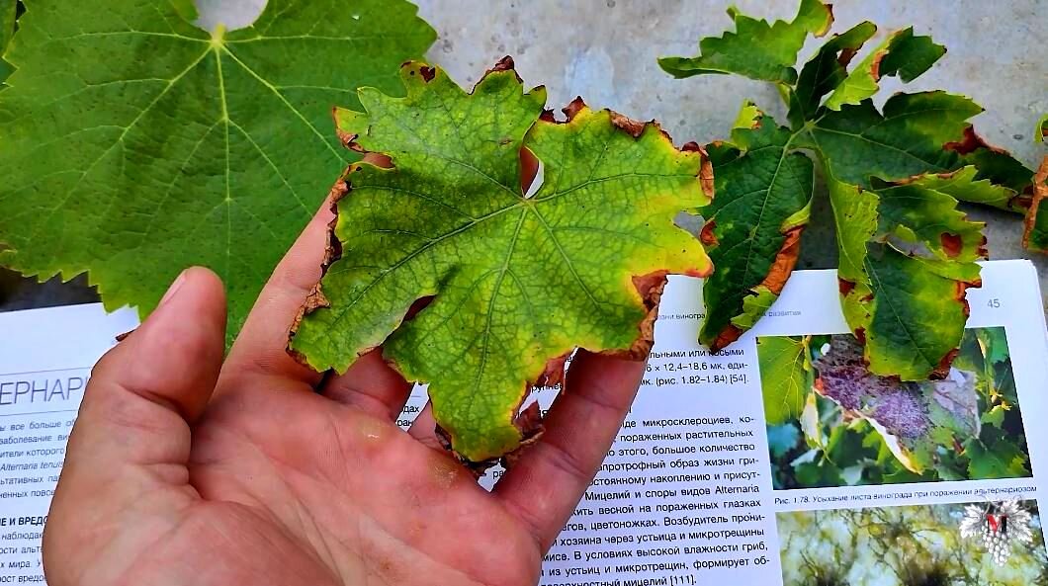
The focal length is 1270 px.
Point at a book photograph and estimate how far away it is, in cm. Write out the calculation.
Position in the image: (889, 415)
Edges: (765, 409), (1020, 421)
Apparent size = √((1020 - 765)² + (421 - 409)²) = 255 px
Physical size ≈ 6.5 cm
Depth = focal length · physical size / apparent size = 1270 · 6.5 / 255 = 32.4 cm
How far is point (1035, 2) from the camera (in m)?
0.35
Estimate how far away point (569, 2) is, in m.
0.36
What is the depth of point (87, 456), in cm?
24.8
